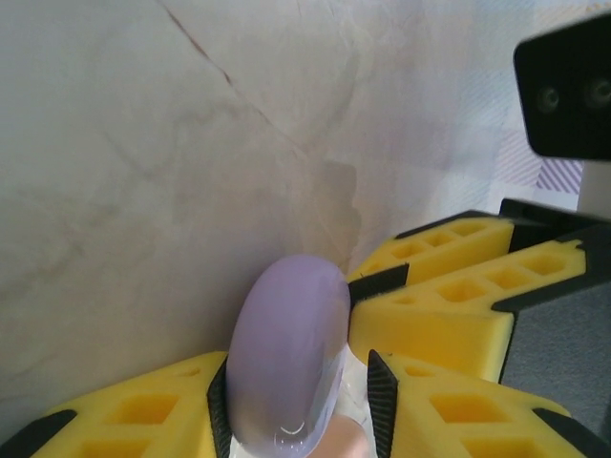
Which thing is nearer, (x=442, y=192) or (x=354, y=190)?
(x=354, y=190)

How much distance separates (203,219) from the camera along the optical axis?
0.266ft

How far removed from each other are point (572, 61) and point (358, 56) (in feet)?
0.222

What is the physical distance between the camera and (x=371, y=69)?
0.118 metres

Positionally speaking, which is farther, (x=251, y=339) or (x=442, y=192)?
(x=442, y=192)

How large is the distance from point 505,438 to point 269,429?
4.6 centimetres

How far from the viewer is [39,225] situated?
0.185ft

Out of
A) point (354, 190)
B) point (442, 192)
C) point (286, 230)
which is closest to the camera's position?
point (286, 230)

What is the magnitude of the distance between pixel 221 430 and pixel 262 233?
4.6cm

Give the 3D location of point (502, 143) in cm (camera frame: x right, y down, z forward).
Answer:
(16.0, -6.8, 29.3)

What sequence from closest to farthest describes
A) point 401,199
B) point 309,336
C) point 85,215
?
1. point 85,215
2. point 309,336
3. point 401,199

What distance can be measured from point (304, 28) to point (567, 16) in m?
0.428

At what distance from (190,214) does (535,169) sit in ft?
1.762

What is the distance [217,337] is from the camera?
0.094m

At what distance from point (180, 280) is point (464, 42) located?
0.170 metres

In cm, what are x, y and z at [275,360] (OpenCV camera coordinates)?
(-0.5, 2.7, 7.9)

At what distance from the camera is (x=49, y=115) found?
0.176 ft

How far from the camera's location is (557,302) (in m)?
0.083

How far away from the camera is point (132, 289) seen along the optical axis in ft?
0.235

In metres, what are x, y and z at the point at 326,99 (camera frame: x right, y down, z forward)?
(0.007, -0.036, 0.104)

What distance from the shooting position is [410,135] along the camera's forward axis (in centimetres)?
15.3

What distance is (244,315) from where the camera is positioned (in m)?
0.085

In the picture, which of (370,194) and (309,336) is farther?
(370,194)
